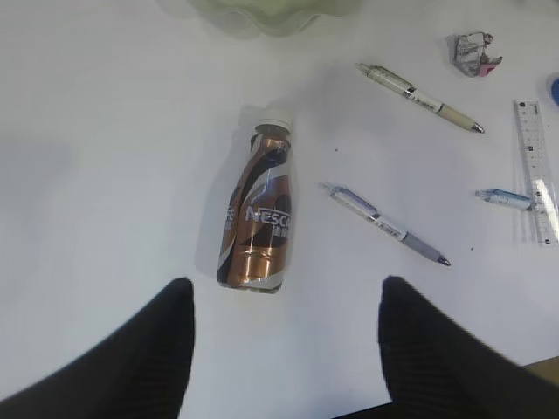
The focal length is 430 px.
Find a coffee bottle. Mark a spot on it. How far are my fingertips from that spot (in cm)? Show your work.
Where the fingertips would meet: at (288, 308), depth ~ 12.0 cm
Coffee bottle: at (260, 222), depth ~ 35.6 cm
Forward = object depth - fingertip depth = 35.6 - 12.0 = 23.6 cm
Right of the fingertips ~ -1.9 cm
Down from the fingertips ~ -0.9 cm
Distance = sqrt(forward**2 + right**2 + down**2) = sqrt(23.6**2 + (-1.9)**2 + (-0.9)**2) = 23.7 cm
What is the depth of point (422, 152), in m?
0.45
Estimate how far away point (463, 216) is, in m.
0.44
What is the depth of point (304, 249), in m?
0.42
